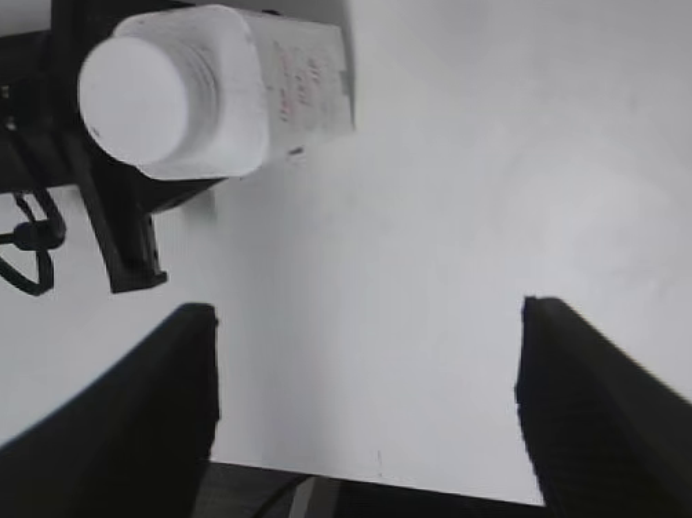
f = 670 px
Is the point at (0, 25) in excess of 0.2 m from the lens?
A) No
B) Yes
B)
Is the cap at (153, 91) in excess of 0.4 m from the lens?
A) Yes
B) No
B)
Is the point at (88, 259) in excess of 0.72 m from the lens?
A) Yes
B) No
B)
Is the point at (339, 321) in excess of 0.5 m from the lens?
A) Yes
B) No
B)
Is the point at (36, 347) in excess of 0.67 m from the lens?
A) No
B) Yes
A)
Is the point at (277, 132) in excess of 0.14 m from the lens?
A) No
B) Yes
B)
